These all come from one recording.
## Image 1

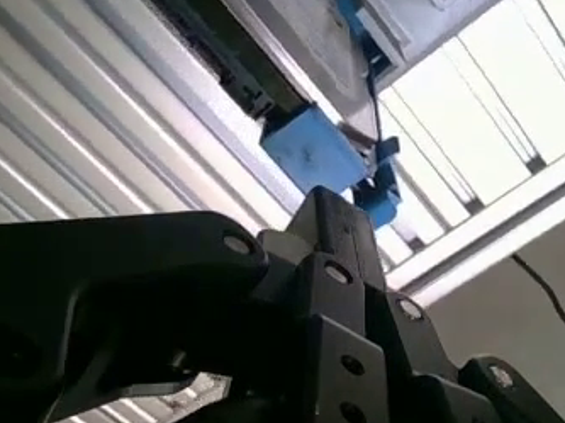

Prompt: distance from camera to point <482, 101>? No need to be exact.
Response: The range from the camera to point <482, 101> is 34 centimetres.

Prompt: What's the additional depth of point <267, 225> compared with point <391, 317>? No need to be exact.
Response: From the camera, point <267, 225> is more distant than point <391, 317> by 27 centimetres.

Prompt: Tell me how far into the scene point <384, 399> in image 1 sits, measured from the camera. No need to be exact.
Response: Along the camera's viewing axis, point <384, 399> in image 1 is 9 centimetres out.

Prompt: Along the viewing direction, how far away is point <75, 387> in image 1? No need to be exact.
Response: The camera's distance to point <75, 387> in image 1 comes out to 9 centimetres.

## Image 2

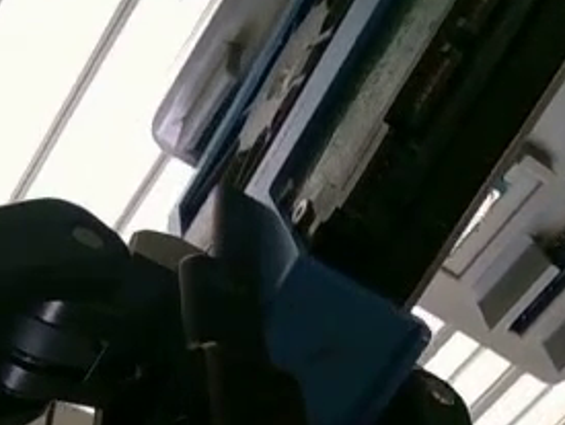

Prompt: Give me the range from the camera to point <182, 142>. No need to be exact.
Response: The depth at point <182, 142> is 30 centimetres.

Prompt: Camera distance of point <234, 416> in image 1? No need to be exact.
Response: The camera sees point <234, 416> in image 1 at a depth of 8 centimetres.

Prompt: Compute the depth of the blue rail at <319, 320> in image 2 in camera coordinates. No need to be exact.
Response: The depth of the blue rail at <319, 320> in image 2 is 12 centimetres.

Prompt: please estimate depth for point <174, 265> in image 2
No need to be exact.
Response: The distance between the lens and point <174, 265> in image 2 is 12 centimetres.

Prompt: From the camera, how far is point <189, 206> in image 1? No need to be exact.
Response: Point <189, 206> in image 1 appears at a camera distance of 38 centimetres.

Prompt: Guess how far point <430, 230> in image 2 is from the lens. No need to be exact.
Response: The camera sees point <430, 230> in image 2 at a depth of 13 centimetres.

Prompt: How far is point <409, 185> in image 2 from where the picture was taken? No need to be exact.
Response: The range from the camera to point <409, 185> in image 2 is 13 centimetres.

